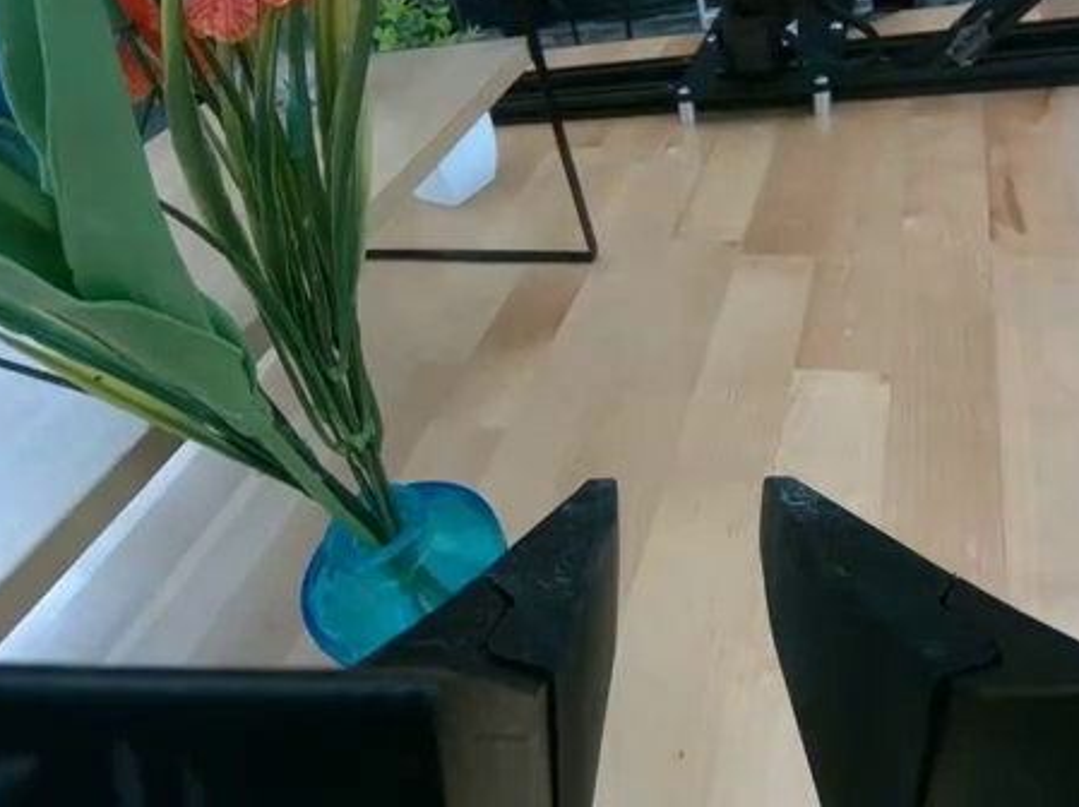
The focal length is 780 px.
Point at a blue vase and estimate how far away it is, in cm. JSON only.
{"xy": [376, 589], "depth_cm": 25.6}
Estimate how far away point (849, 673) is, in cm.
7.5
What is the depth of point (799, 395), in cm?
38.8
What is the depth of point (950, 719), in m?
0.06
